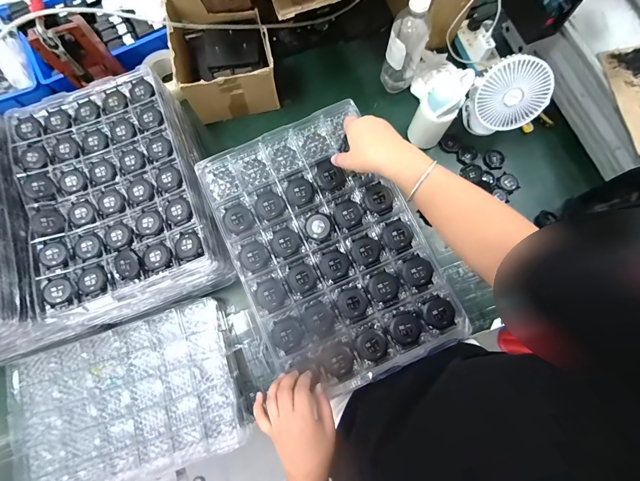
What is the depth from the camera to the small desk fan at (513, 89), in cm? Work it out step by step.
Edge pixels: (466, 129), (548, 64)
Real span across the line of sight ≈ 23.9 cm
Span in pixels = sqrt((548 - 466)^2 + (129 - 64)^2) = 105 px
Focal length ≈ 320 px
Depth = focal length * real span / span in pixels = 320 * 23.9 / 105 = 72.8 cm
